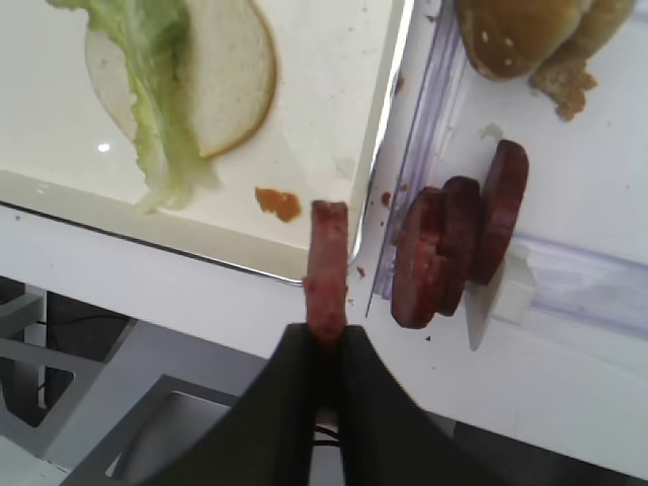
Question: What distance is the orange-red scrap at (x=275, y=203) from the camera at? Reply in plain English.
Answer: The range from the camera to the orange-red scrap at (x=275, y=203) is 0.254 metres.

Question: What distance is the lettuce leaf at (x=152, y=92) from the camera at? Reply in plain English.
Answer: The range from the camera to the lettuce leaf at (x=152, y=92) is 0.213 metres.

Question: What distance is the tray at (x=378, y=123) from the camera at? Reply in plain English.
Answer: The range from the camera to the tray at (x=378, y=123) is 0.233 metres.

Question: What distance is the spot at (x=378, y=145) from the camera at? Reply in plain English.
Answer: The range from the camera to the spot at (x=378, y=145) is 0.220 metres.

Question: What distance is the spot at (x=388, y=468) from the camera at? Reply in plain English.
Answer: The range from the camera to the spot at (x=388, y=468) is 0.065 metres.

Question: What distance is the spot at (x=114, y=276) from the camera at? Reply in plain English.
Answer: The range from the camera to the spot at (x=114, y=276) is 0.292 metres.

